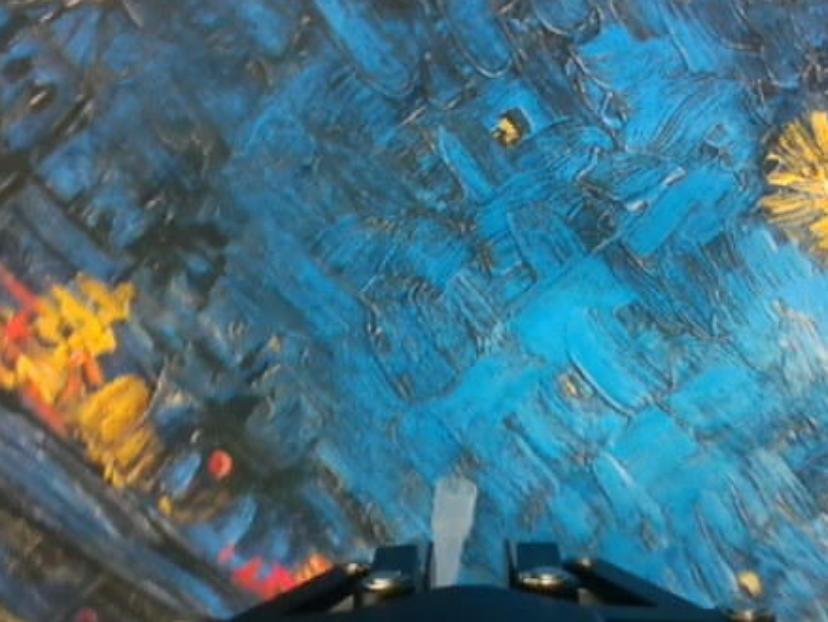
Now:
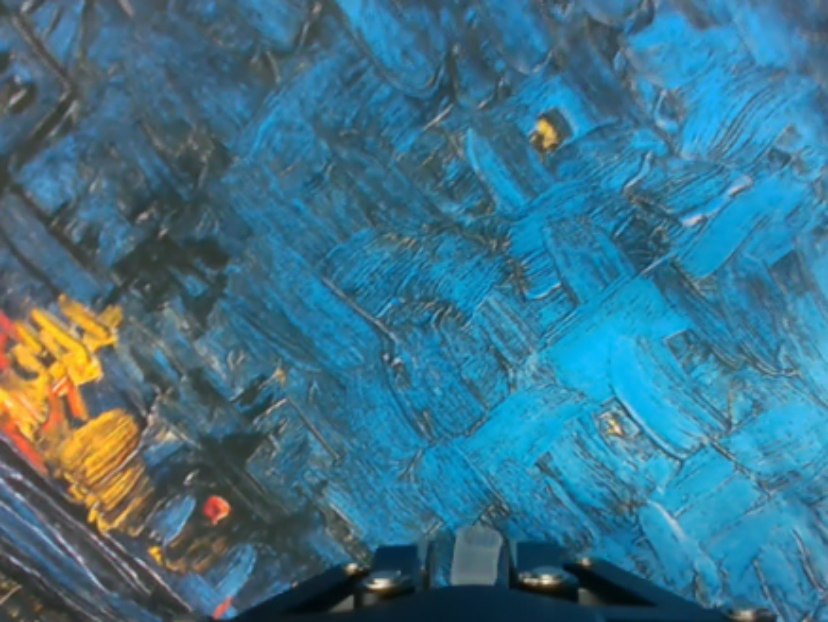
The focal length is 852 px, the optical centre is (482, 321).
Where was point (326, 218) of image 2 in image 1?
[314, 204]
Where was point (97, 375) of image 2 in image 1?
[111, 344]
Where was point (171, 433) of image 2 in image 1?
[178, 396]
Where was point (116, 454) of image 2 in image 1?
[129, 416]
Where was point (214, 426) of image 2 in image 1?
[217, 389]
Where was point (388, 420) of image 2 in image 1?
[371, 383]
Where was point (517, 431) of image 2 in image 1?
[485, 393]
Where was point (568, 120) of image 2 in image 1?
[526, 118]
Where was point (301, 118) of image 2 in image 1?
[292, 116]
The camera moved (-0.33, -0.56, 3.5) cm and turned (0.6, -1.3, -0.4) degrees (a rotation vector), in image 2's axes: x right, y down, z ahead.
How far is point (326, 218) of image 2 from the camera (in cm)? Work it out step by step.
In image 1: (314, 204)
Lens distortion: small
Without the rotation = (314, 204) rotated by (-0.6, 1.3, 0.4) degrees = (335, 212)
Disparity in x = 335 - 326 = 9 px, too small to triangulate
Estimated depth ~ 24.9 cm
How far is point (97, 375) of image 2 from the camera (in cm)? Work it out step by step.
In image 1: (111, 344)
Lens distortion: small
Without the rotation = (111, 344) rotated by (-0.6, 1.3, 0.4) degrees = (133, 350)
Disparity in x = 133 - 97 = 36 px
Pixels from centre = 133 - 482 = -349 px
Depth = (focal length * move right - pixels from centre * move ahead) / disparity = (852 * (-0.33) - (-349) * 3.5) / 36 = (-281.16 - (-1221.5)) / 36 = 940.34 / 36 = 26.1 cm
